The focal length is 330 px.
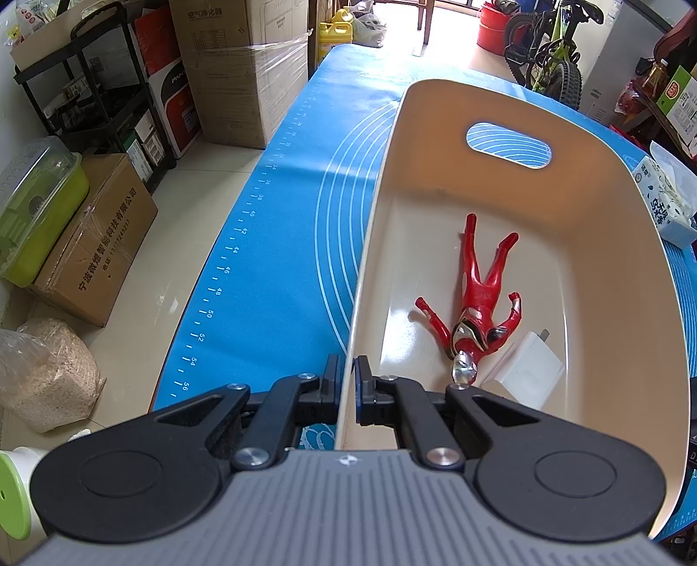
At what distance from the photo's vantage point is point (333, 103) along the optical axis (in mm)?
367

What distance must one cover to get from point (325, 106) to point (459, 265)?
26.1 cm

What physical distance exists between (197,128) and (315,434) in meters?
1.11

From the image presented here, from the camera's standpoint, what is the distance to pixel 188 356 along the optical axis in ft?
0.72

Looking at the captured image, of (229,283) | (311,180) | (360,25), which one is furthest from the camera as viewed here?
(360,25)

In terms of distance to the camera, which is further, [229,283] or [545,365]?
[229,283]

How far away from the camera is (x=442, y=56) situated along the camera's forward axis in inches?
56.71

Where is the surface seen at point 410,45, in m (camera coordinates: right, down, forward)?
(0.346, -1.362, 1.462)

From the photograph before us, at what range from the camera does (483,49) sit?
1580 mm

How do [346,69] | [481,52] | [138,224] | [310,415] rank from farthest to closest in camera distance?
[481,52]
[138,224]
[346,69]
[310,415]

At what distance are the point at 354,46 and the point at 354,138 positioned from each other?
284 mm

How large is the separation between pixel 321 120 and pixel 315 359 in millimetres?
275

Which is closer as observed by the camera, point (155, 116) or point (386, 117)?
point (386, 117)

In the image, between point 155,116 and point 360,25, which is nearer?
point 155,116

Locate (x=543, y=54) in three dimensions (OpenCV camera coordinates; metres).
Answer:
(0.607, -0.720, 0.689)

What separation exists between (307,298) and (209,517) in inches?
8.28

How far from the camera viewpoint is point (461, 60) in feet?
4.74

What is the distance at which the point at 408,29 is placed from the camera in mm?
1592

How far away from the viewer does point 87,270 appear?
22.78 inches

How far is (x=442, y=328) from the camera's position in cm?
23.0

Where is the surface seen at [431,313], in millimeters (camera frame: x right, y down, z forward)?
(60, 22, 237)

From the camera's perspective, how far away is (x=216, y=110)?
846mm

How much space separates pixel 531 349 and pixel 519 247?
0.391ft
